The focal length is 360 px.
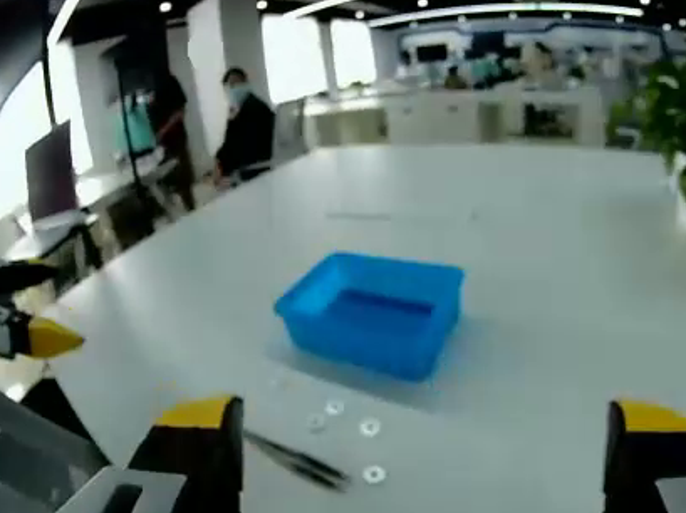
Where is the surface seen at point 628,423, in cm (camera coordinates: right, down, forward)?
(7.4, 4.9, 6.6)

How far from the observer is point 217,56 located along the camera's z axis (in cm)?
327.9

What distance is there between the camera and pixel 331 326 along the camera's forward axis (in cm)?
33.3

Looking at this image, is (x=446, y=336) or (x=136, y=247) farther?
(x=136, y=247)

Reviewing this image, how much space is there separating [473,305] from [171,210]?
2270 mm

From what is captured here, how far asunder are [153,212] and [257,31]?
2.688 metres

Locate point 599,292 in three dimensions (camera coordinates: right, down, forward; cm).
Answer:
(29.3, 4.8, 33.4)

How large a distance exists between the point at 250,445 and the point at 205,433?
231 millimetres

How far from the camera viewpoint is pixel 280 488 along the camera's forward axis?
0.231m

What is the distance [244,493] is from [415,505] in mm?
131

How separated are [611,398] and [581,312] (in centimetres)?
12.2

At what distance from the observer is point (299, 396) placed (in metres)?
0.315

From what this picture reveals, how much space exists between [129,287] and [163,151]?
1.981 metres

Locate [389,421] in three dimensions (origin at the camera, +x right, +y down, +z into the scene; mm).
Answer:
(33, 137, 272)

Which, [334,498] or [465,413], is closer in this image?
[334,498]

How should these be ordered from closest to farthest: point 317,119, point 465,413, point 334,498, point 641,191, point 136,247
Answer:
1. point 334,498
2. point 465,413
3. point 641,191
4. point 136,247
5. point 317,119

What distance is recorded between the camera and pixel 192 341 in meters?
0.416

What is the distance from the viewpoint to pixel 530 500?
0.176m

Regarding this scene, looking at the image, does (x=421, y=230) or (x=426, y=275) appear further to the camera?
(x=421, y=230)

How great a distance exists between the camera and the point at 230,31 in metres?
3.190

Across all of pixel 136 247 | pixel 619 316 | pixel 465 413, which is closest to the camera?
pixel 465 413

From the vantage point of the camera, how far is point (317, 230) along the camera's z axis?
25.25 inches

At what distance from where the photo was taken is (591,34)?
3352 millimetres
